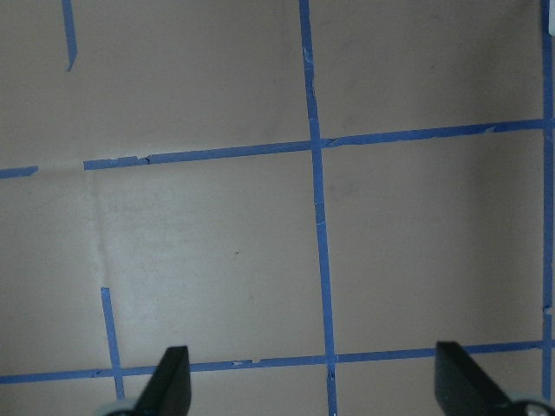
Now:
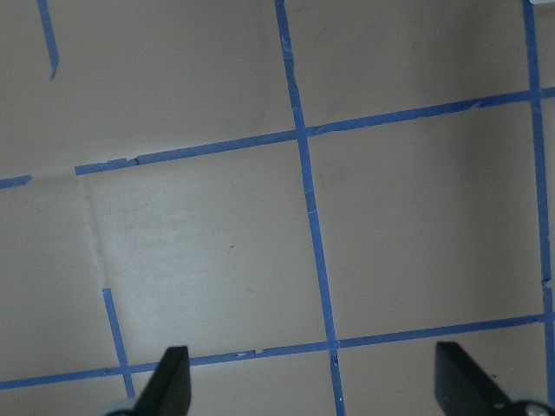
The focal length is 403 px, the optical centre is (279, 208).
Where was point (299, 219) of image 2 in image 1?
[307, 230]
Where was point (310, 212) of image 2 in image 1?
[318, 224]
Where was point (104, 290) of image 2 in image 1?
[102, 289]
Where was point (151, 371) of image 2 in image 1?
[144, 375]
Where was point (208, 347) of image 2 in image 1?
[204, 354]
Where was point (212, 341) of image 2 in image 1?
[209, 347]
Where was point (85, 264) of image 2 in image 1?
[85, 261]
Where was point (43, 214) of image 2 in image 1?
[47, 207]
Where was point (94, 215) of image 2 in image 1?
[99, 211]
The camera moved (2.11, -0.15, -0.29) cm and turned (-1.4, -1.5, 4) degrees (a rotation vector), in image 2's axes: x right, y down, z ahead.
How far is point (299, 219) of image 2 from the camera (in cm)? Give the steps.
In image 1: (307, 230)
Lens distortion: small
Without the rotation = (307, 230) rotated by (1.4, 1.5, -4) degrees = (319, 218)
Parallax in x = 319 - 299 = 20 px
Pixels from centre = 319 - 279 = 40 px
Depth = (focal length × move right - pixels from centre × move ahead) / parallax = (403 × 2.11 - 40 × (-0.29)) / 20 = (850.33 - (-11.6)) / 20 = 861.93 / 20 = 43.1 cm
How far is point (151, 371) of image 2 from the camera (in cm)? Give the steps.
In image 1: (144, 375)
Lens distortion: small
Without the rotation = (144, 375) rotated by (1.4, 1.5, -4) degrees = (168, 371)
Parallax in x = 168 - 151 = 17 px
Pixels from centre = 168 - 279 = -111 px
Depth = (focal length × move right - pixels from centre × move ahead) / parallax = (403 × 2.11 - (-111) × (-0.29)) / 17 = (850.33 - 32.19) / 17 = 818.14 / 17 = 48.1 cm
